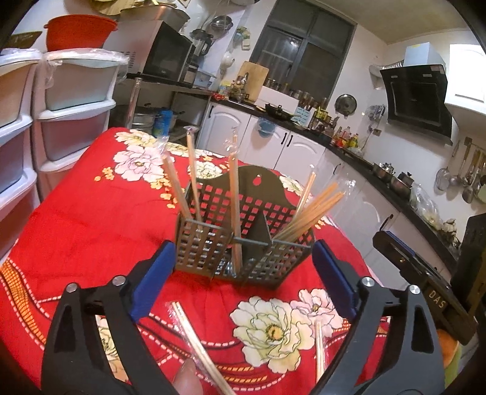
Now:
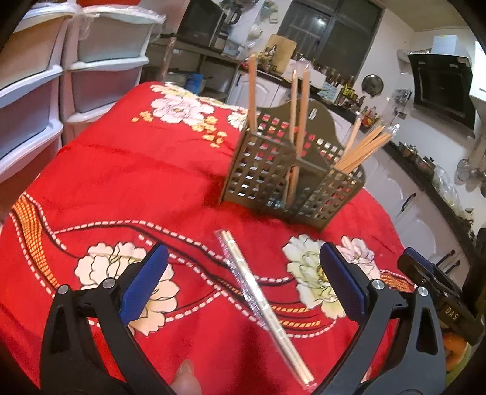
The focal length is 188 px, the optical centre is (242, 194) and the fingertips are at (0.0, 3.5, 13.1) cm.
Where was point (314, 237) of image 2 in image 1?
[266, 297]
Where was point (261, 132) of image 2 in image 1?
[205, 204]
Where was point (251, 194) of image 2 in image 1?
[199, 265]
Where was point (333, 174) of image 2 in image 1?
[276, 246]
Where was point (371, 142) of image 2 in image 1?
[323, 204]
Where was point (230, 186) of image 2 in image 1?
[178, 259]
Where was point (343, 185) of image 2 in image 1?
[290, 253]
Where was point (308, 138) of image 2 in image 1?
[255, 204]
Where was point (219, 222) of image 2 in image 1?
[170, 294]
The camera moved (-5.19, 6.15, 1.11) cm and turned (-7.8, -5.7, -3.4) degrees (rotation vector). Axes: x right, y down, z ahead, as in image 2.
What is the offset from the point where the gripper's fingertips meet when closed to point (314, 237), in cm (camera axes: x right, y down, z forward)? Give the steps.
In image 1: (266, 297)
Lens distortion: too large to triangulate
Depth by eye ≈ 26.3 cm
Right of the camera ≈ 10.9 cm
Down from the camera ≈ 6.5 cm
Offset = (right, down, depth) - fingertips = (10.9, 6.5, 26.3) - (0.0, 3.5, 13.1) = (10.9, 3.0, 13.2) cm
Between the fingers? no
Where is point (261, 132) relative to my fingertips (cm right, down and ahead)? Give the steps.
In image 1: (205, 204)
Lens distortion: small
Corrected for the turn = (205, 204) rotated by (7.8, 5.7, 3.4) degrees = (224, 177)
Parallax in y = 177 - 132 = 45 px
Pixels from centre = 177 - 194 = -17 px
Depth = (focal length × move down - pixels from centre × move ahead) / parallax = (188 × 6.15 - (-17) × 1.11) / 45 = (1156.2 - (-18.87)) / 45 = 1175.07 / 45 = 26.1 cm
Right of the camera ≈ 2.9 cm
Down from the camera ≈ -8.9 cm
Offset = (right, down, depth) - fingertips = (2.9, -8.9, 26.1) - (0.0, 3.5, 13.1) = (2.9, -12.4, 13.0) cm
Between the fingers? no
